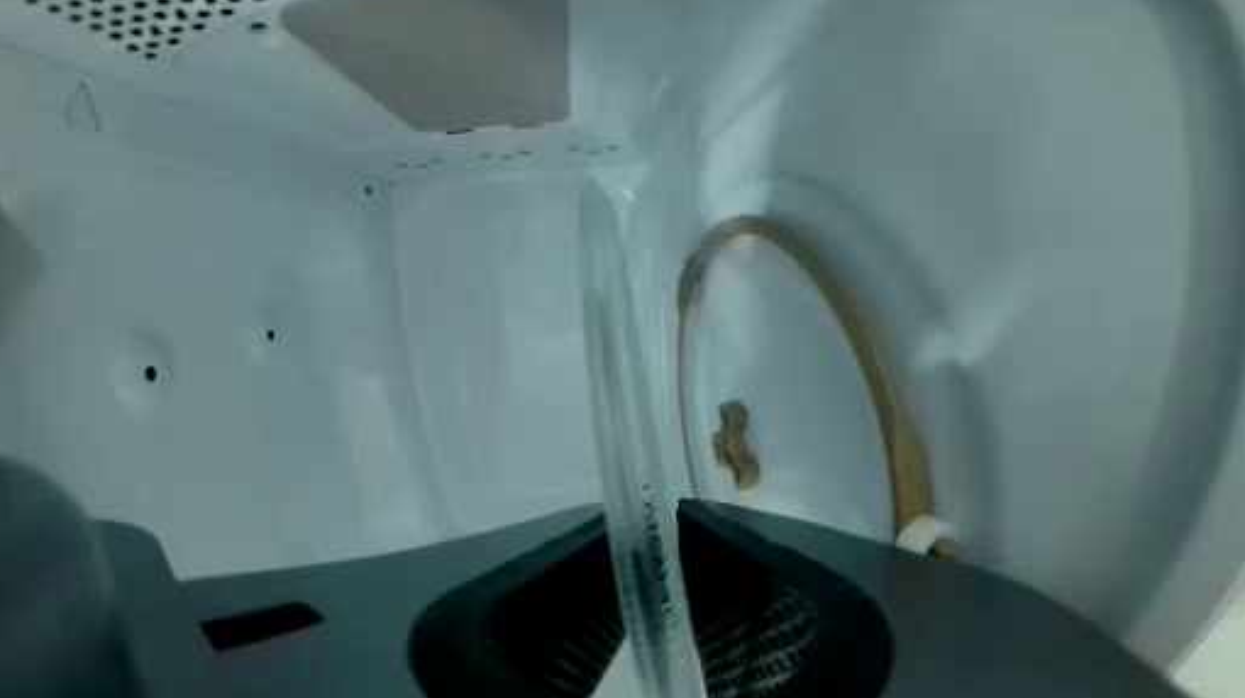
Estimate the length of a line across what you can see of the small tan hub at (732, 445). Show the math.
Physical size ≈ 3.3 cm
Edge pixels: (725, 404), (741, 488)
Size in pixels = sqrt((741 - 725)^2 + (488 - 404)^2) = 86 px
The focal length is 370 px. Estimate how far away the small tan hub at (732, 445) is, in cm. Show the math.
Depth = focal length * physical size / size in pixels = 370 * 3.3 / 86 = 14.2 cm
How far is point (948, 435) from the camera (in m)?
0.052
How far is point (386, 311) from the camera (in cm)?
20.8
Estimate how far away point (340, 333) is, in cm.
18.6
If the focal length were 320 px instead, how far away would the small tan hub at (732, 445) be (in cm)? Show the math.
Depth = focal length * physical size / size in pixels = 320 * 3.3 / 86 = 12.3 cm
